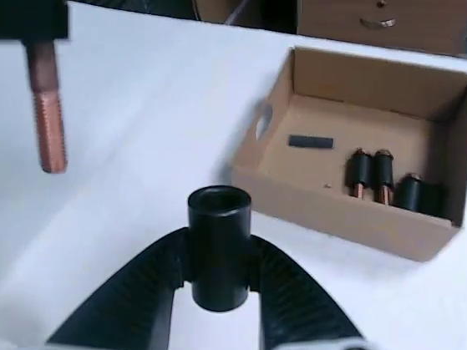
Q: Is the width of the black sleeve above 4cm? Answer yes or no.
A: no
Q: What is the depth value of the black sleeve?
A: 12.7cm
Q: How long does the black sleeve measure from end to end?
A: 4.6cm
